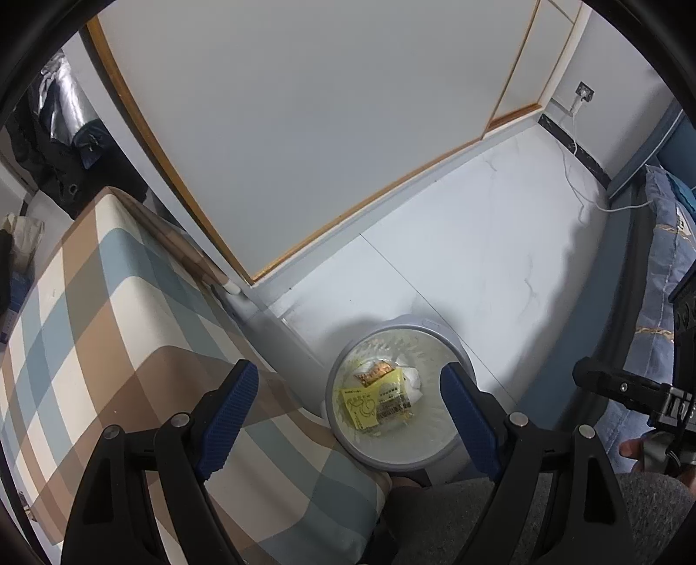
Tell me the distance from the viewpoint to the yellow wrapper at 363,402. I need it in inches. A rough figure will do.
19 inches or so.
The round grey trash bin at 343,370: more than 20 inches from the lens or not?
No
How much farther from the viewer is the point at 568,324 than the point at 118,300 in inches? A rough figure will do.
I'd say 15 inches.
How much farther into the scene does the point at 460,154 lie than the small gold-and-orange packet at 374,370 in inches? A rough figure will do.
It's 5 inches farther away.
